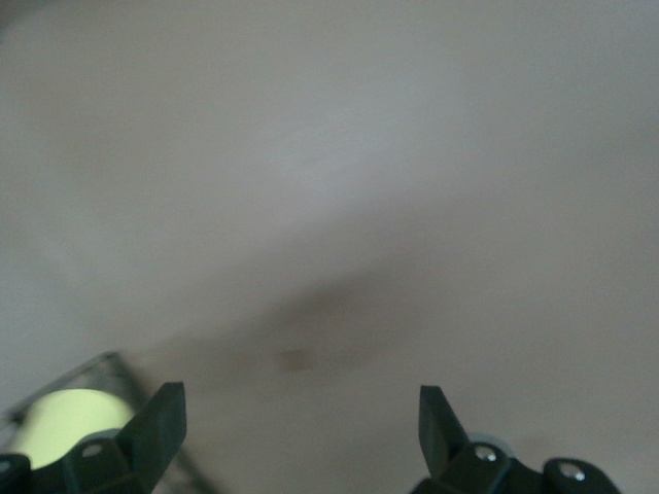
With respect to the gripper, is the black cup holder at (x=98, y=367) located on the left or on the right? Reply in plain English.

Horizontally, the black cup holder at (x=98, y=367) is offset from the gripper to the left.

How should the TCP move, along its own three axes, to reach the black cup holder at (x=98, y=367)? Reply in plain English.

The TCP reaches the black cup holder at (x=98, y=367) after a tool-frame translation of 0.242 m left, 0.101 m down and 0.259 m forward.

